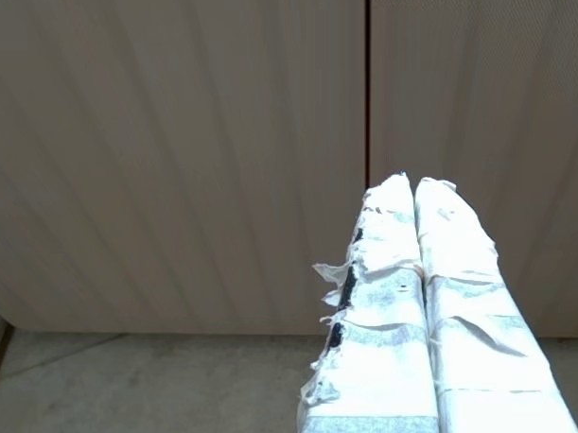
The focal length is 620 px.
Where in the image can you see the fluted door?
(132, 79)

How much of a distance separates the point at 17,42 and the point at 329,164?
21.1 cm

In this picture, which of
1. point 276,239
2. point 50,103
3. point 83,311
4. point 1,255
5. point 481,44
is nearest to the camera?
point 481,44

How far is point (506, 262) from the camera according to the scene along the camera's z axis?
1.842ft

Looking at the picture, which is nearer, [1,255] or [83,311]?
[1,255]

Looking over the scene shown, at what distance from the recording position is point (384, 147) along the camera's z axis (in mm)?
437

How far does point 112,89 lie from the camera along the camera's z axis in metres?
0.413

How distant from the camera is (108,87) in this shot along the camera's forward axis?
412 mm

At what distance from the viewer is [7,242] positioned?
23.44 inches

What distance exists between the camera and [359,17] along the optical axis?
0.345 m

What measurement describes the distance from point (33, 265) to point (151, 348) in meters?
0.222

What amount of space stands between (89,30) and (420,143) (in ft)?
0.724

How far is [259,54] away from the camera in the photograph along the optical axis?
375mm

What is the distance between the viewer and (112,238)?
22.53 inches

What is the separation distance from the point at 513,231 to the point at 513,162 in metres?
0.098

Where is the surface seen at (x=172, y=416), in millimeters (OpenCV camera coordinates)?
(-136, 238, 745)

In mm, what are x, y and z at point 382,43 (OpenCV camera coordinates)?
(55, -101, 361)

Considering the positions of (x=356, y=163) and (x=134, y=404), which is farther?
(x=134, y=404)
